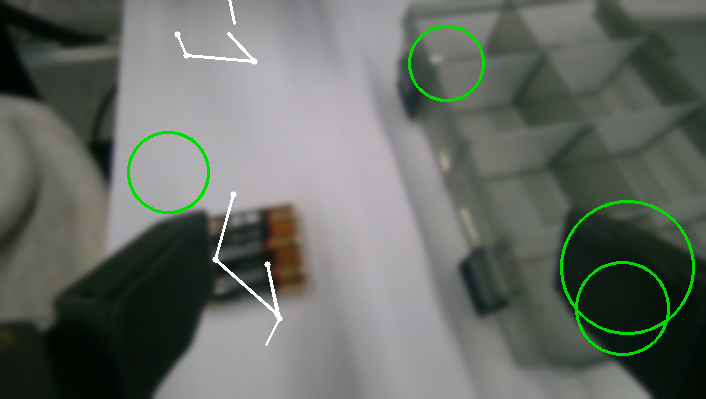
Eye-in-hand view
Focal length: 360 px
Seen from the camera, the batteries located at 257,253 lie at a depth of 6.6in.
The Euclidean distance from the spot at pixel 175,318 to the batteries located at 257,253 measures 3.7in.
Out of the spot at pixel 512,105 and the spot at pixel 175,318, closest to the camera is the spot at pixel 175,318.
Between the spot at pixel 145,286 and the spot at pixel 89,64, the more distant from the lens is the spot at pixel 89,64.
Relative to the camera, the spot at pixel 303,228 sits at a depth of 7.4in.
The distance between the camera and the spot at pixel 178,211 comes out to 7.5in.
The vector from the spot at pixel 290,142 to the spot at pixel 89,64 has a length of 49.1in.
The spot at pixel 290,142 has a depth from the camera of 8.4in.
